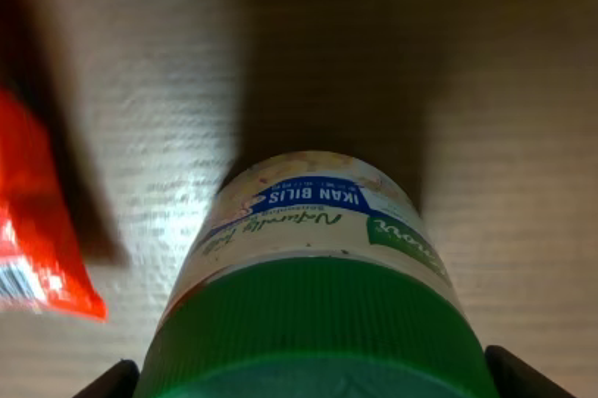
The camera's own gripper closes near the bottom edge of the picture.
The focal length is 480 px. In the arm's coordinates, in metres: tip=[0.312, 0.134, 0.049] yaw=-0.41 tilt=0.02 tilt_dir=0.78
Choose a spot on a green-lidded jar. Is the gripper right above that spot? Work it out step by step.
Green-lidded jar: at (316, 386)
Where the gripper would land: (300, 252)
Offset right in the image ≈ 0.003 m
Offset up in the image ≈ 0.024 m, ignoring height (the point only appears below the landing spot because of the viewpoint)
Image right, in the arm's axes = (cos(yaw), sin(yaw)) = (cos(-0.41), sin(-0.41)) = (0.917, -0.399)
Image up, in the arm's axes = (-sin(yaw), cos(yaw)) = (0.399, 0.917)
Move = offset right × image right + offset up × image up = 0.003 × (0.917, -0.399) + 0.024 × (0.399, 0.917) = (0.012, 0.021) m
Target = tip + move = (0.312, 0.134) + (0.012, 0.021) = (0.324, 0.155) m
Length of the move = √(0.012² + 0.021²) = 0.024 m
Lined up (within 0.02 m)? 0.024 ≥ 0.02, so no
